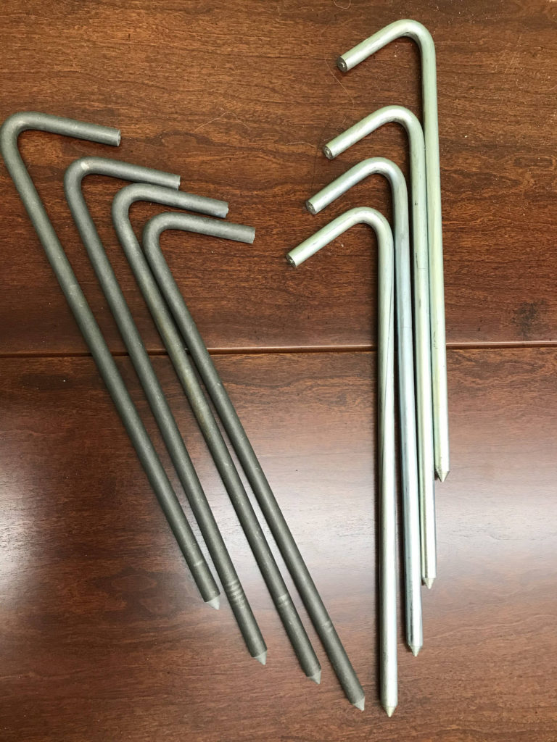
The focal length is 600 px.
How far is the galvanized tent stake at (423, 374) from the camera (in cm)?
37.6
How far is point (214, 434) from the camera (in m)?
0.354
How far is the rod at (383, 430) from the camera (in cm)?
36.4
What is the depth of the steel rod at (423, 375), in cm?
37.6
